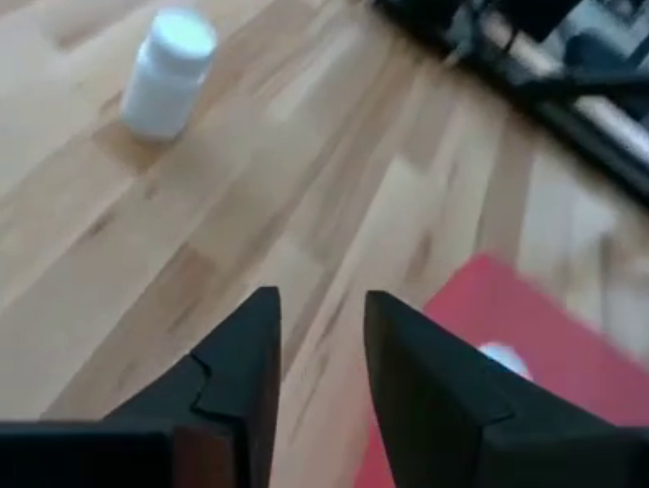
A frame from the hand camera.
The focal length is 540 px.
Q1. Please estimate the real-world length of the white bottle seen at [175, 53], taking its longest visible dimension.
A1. 80 mm.

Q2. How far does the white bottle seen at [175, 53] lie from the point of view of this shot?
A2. 280 mm.

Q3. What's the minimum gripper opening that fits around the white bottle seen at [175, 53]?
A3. 38 mm.

